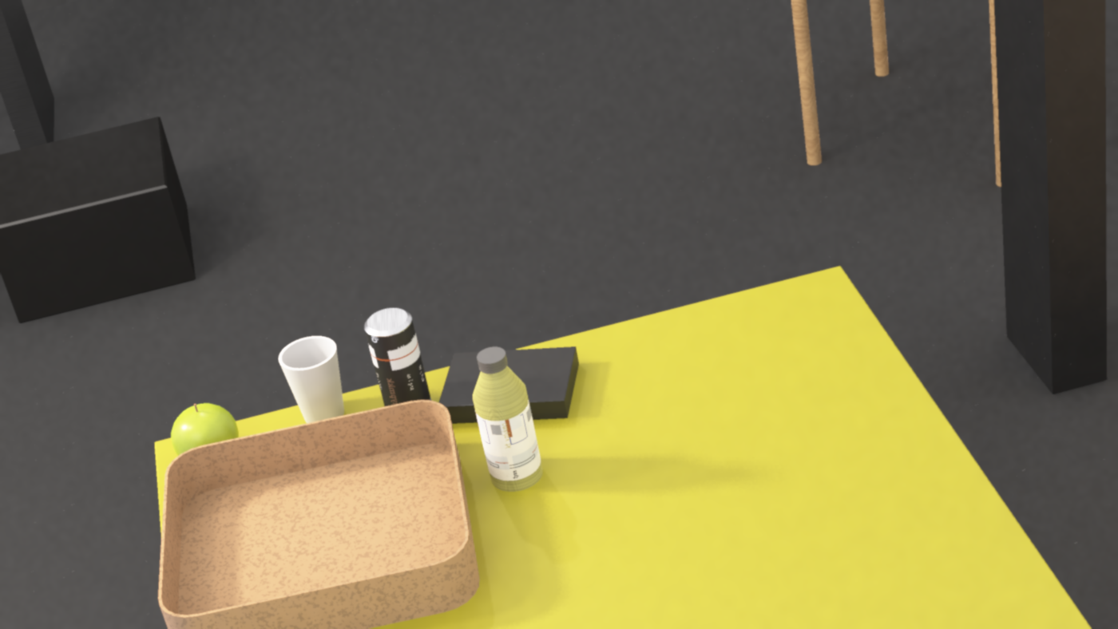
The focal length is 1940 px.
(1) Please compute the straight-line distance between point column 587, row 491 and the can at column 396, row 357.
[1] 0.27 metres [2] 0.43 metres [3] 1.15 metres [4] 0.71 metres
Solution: 1
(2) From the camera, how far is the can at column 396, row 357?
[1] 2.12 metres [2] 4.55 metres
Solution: 1
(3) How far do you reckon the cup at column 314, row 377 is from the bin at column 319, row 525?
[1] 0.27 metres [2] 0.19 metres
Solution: 2
